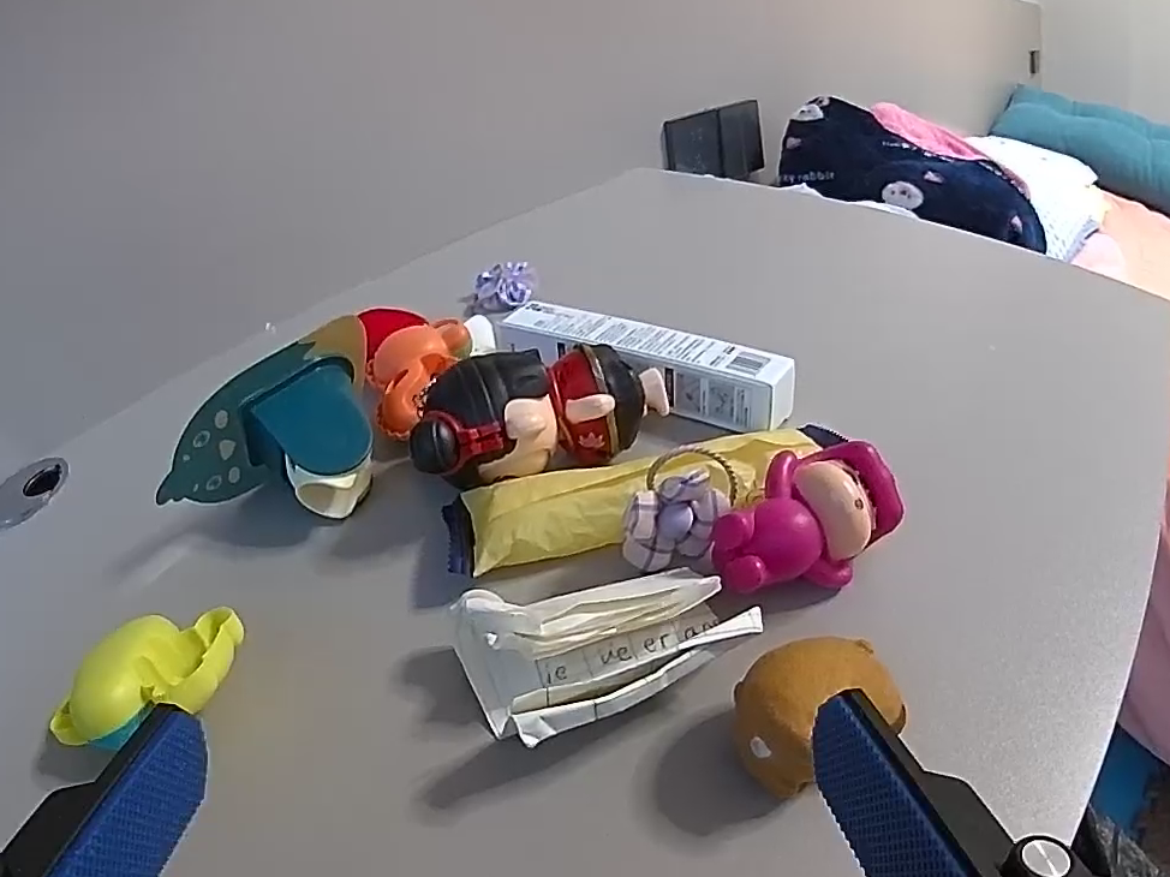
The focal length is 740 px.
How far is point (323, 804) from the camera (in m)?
0.195
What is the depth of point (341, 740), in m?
0.212
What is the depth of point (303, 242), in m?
0.465
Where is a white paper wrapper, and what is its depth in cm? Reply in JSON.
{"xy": [549, 667], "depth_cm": 20.3}
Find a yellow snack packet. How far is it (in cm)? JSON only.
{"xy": [549, 515], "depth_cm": 24.8}
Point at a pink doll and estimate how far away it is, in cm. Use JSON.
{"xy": [829, 505], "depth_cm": 21.0}
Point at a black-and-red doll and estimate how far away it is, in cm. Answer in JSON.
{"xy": [495, 418], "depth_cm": 25.7}
